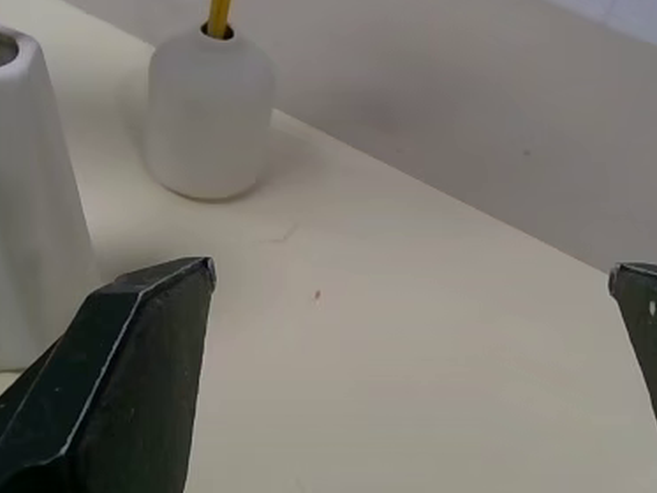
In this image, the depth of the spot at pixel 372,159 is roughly 48 cm.
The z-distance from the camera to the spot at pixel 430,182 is 48 cm.
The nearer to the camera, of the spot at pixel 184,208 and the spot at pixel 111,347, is the spot at pixel 111,347.
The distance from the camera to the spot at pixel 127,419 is 7 cm.
